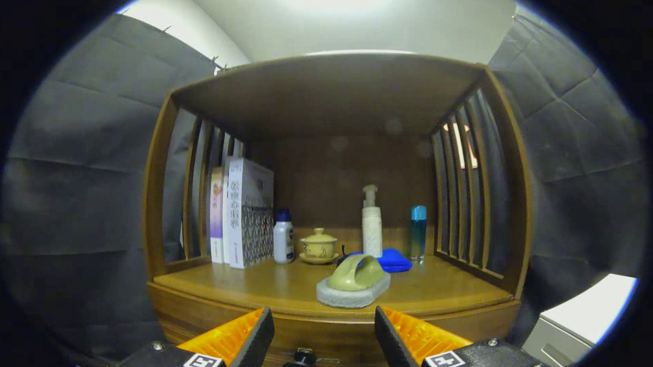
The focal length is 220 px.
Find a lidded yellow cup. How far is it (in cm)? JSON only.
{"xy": [318, 246], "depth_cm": 45.9}
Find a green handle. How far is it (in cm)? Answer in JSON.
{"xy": [353, 281], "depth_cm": 24.7}
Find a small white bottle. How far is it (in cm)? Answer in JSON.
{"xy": [283, 237], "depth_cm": 46.6}
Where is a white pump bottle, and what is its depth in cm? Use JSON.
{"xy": [371, 224], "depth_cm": 48.4}
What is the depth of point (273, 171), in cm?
60.8
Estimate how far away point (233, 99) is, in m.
0.338
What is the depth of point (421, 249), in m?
0.457
